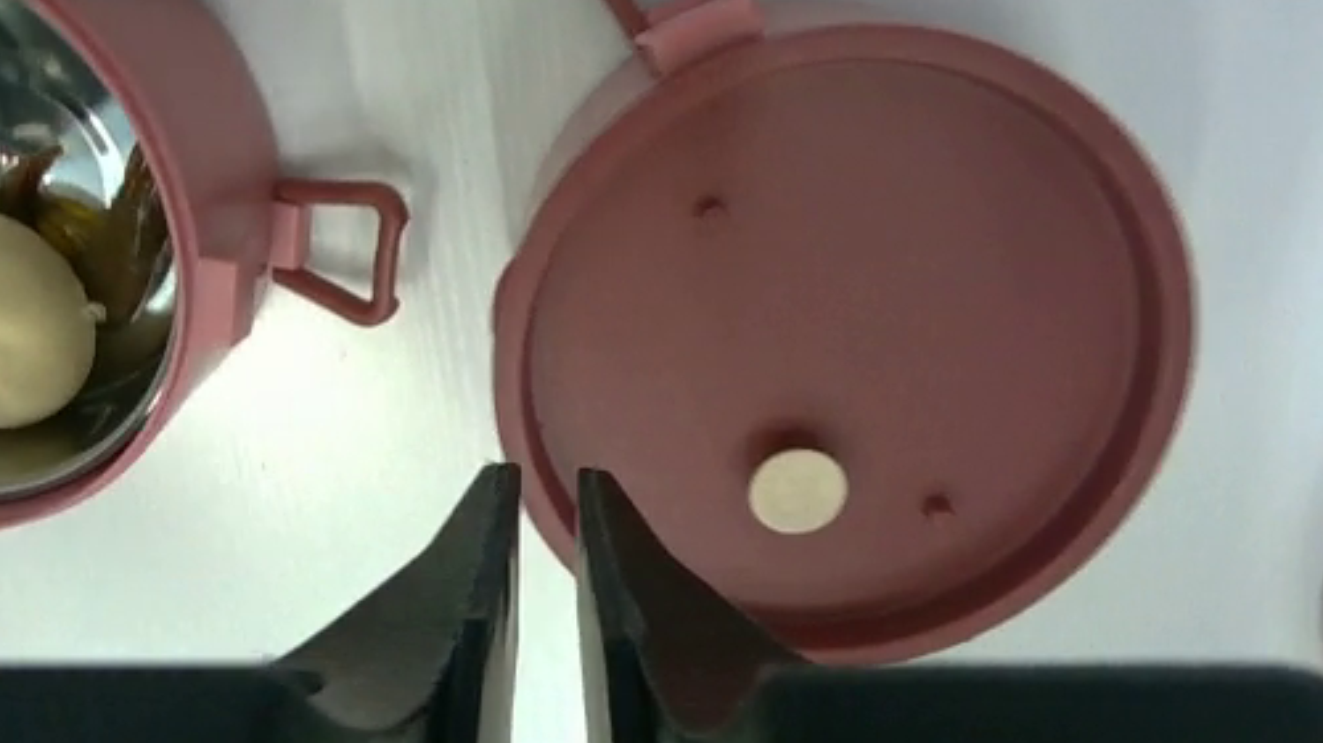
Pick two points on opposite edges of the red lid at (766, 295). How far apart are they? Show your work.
True span ≈ 13.7 cm
Endpoints: (544, 206), (1161, 453)
Span in the image = √((1161 − 544)² + (453 − 206)²) = 665 px
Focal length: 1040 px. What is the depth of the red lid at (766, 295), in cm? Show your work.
Distance from the camera = focal length × true span ÷ span in the image = 1040 × 13.7 ÷ 665 = 21.4 cm
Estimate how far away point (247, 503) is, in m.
0.316
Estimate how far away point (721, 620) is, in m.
0.092
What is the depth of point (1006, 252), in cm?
21.0
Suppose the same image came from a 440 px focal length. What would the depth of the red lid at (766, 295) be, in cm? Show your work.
Distance from the camera = focal length × true span ÷ span in the image = 440 × 13.7 ÷ 665 = 9.1 cm
